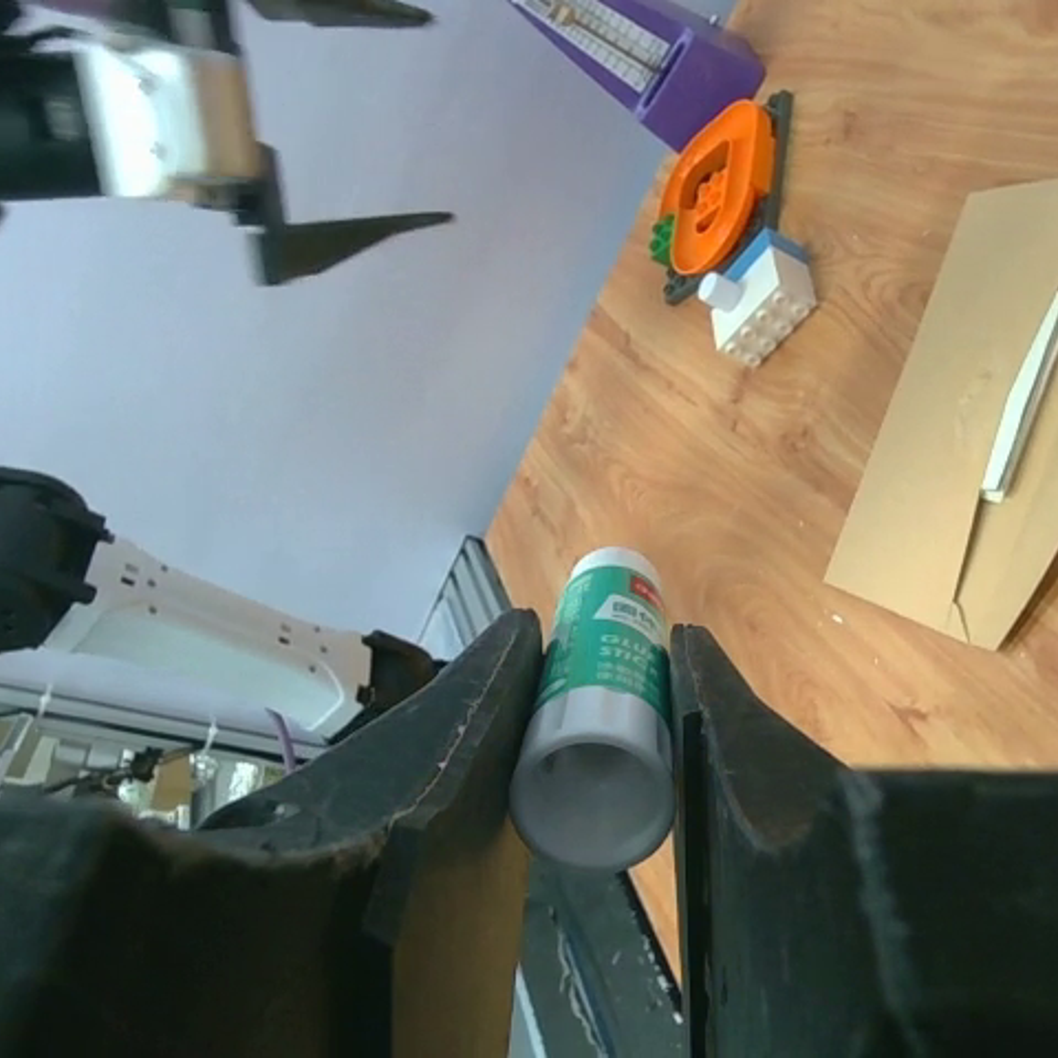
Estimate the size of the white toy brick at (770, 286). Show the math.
Physical span: about 7.5 cm
Opposite edges: (715, 334), (805, 257)
Span in the image = sqrt((805 - 715)^2 + (334 - 257)^2) = 118 px
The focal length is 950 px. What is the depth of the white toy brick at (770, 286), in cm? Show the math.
Distance from the camera = focal length * physical span / span in the image = 950 * 7.5 / 118 = 60.4 cm
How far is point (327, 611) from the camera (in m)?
1.001
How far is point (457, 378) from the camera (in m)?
0.931
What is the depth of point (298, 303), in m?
0.857
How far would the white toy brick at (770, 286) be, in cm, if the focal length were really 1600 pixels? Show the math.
Distance from the camera = focal length * physical span / span in the image = 1600 * 7.5 / 118 = 101.7 cm
